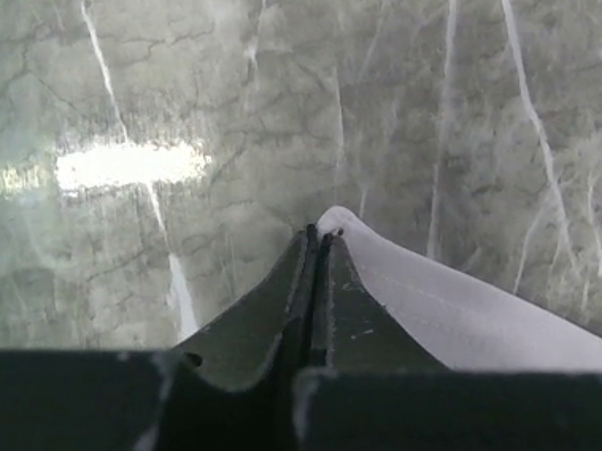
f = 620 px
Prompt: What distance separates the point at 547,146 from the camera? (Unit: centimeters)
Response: 15.5 centimeters

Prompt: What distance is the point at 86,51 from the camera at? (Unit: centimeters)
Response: 14.6 centimeters

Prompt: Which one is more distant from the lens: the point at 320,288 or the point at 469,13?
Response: The point at 469,13

